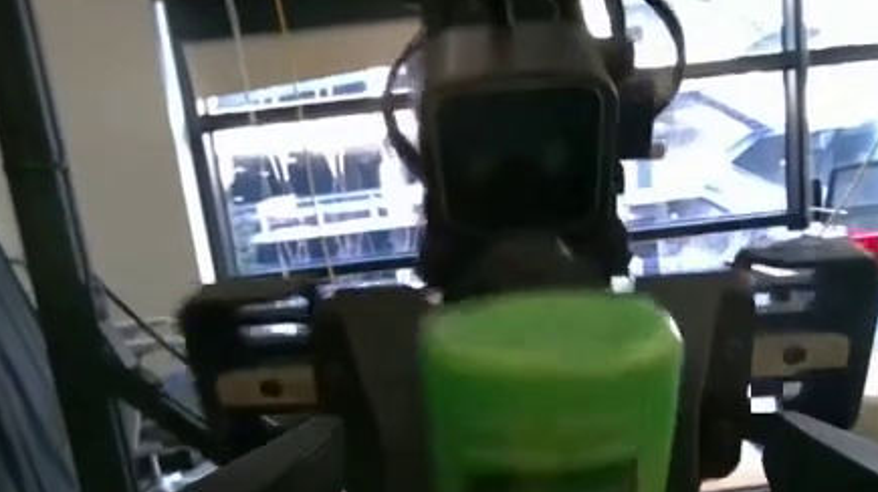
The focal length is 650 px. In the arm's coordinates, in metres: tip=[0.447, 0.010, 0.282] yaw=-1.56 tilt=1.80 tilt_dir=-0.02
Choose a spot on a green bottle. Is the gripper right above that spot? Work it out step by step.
Green bottle: pixel (547, 363)
Spot straight below the gripper: (568, 433)
Gap right in the picture ≈ -0.003 m
Gap up in the picture ≈ -0.020 m (measured in the arm's xy plane; from this camera angle, the point appears above the landing spot)
Picture right, in the arm's axes = (cos(yaw), sin(yaw)) = (cos(-1.56), sin(-1.56)) = (0.011, -1.000)
Picture up, in the arm's axes = (-sin(yaw), cos(yaw)) = (1.000, 0.011)
Move = gap right × picture right + gap up × picture up = -0.003 × (0.011, -1.000) + (-0.020) × (1.000, 0.011) = (-0.020, 0.003) m
Target = tip + move = (0.447, 0.010) + (-0.020, 0.003) = (0.427, 0.013) m
Distance to move = √((-0.020)² + 0.003²) = 0.02022 m
Lined up (within 0.02 m)? 0.02022 ≥ 0.02, so no
